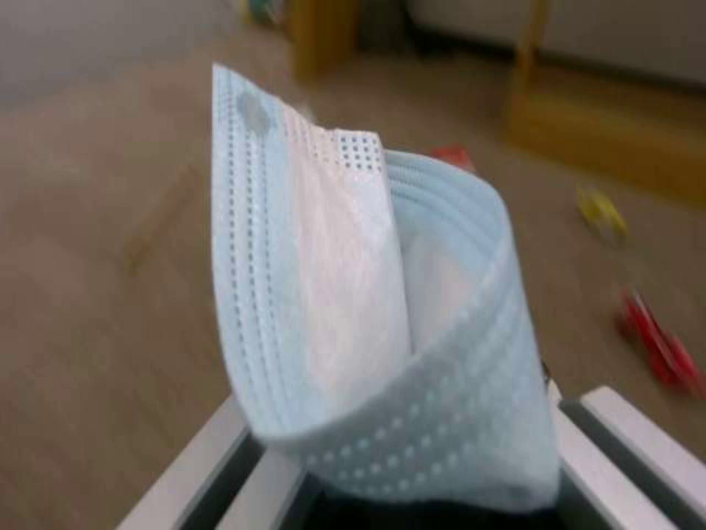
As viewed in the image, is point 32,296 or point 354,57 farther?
point 354,57

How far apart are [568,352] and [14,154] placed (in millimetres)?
1355

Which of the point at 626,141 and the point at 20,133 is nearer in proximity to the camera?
the point at 626,141

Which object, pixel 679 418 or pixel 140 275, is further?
pixel 140 275

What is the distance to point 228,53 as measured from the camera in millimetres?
1553

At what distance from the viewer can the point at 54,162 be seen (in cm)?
92.4

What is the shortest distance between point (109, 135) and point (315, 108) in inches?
24.37

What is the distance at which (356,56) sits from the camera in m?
1.448

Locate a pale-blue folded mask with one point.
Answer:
[368,330]

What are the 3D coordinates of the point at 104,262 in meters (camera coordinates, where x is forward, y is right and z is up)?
(0.685, -0.488, 0.003)

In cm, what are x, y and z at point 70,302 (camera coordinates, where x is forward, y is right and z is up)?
(61.8, -50.0, -5.0)

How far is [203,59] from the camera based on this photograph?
4.887 feet

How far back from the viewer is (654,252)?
28.63 inches

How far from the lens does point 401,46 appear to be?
55.29 inches

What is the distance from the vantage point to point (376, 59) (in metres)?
1.477

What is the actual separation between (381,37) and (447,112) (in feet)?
1.441

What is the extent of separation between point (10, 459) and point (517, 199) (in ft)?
3.184

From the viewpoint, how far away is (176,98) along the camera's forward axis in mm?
1218
